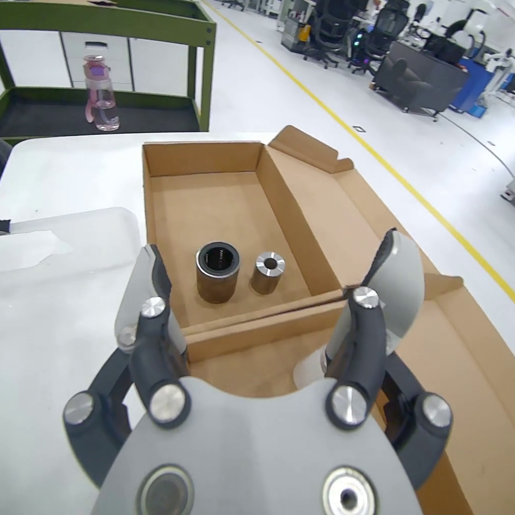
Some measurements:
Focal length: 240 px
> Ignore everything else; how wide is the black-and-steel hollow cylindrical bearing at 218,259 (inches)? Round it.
It's about 2 in across.
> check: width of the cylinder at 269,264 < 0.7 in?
No
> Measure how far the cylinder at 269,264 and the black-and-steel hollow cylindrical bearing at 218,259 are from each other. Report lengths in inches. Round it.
My estimate is 3 in.
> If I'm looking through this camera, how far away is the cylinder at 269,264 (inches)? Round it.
Somewhere near 13 in.
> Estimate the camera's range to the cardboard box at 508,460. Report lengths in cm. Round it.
That's 25 cm.
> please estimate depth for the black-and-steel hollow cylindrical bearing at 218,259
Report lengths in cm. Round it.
30 cm from the camera.
